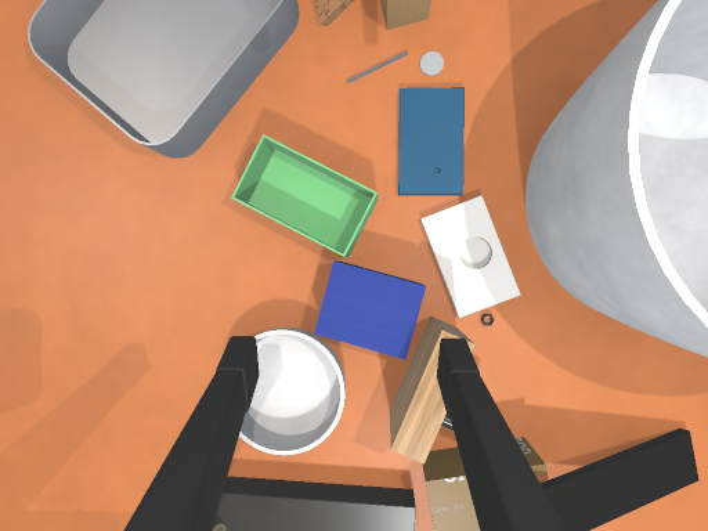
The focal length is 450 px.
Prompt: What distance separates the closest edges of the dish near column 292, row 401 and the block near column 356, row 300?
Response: 0.3 inches

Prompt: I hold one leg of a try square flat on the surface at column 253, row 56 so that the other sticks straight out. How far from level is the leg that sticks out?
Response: 0 degrees

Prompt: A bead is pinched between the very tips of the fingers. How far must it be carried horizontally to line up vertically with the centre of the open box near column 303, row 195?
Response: 4.0 inches

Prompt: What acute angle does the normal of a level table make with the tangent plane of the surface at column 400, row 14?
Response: 0 degrees

